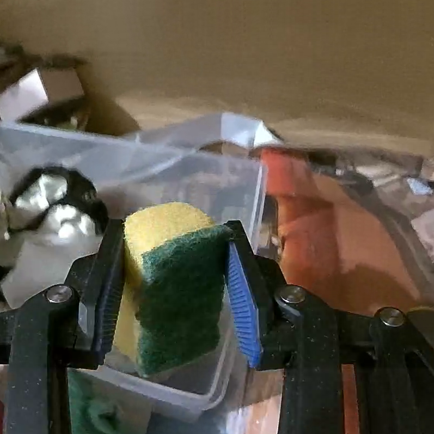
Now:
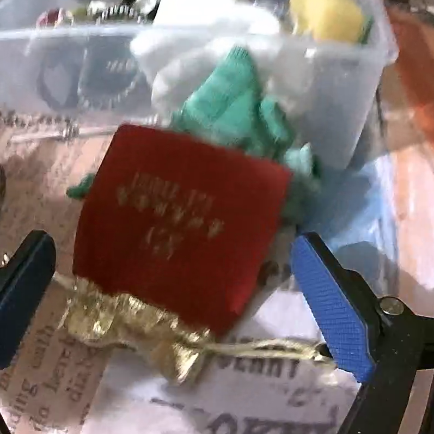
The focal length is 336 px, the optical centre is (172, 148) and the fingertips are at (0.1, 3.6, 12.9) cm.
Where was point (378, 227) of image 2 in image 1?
out of view
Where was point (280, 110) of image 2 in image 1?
[106, 416]
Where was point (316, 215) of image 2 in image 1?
out of view
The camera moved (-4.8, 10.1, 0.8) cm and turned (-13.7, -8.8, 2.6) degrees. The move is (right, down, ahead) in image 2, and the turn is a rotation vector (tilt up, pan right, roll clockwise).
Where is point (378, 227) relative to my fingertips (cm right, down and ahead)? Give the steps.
Match in image 1: out of view, so can't triangulate
Depth by eye ≈ 12.9 cm
Right of the camera ≈ 9.4 cm
Down from the camera ≈ 3.6 cm
Offset = (right, down, depth) − fingertips = (9.4, 3.6, 12.9) − (0.1, 3.6, 12.9) = (9.3, 0.0, 0.0) cm
Between the fingers? no
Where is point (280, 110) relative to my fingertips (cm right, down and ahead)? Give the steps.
Match in image 1: (106, 416)
Lens distortion: too large to triangulate
Depth by eye ≈ 12.9 cm
Right of the camera ≈ 4.3 cm
Down from the camera ≈ -1.5 cm
Offset = (right, down, depth) − fingertips = (4.3, -1.5, 12.9) − (0.1, 3.6, 12.9) = (4.2, -5.1, 0.0) cm
Between the fingers? no
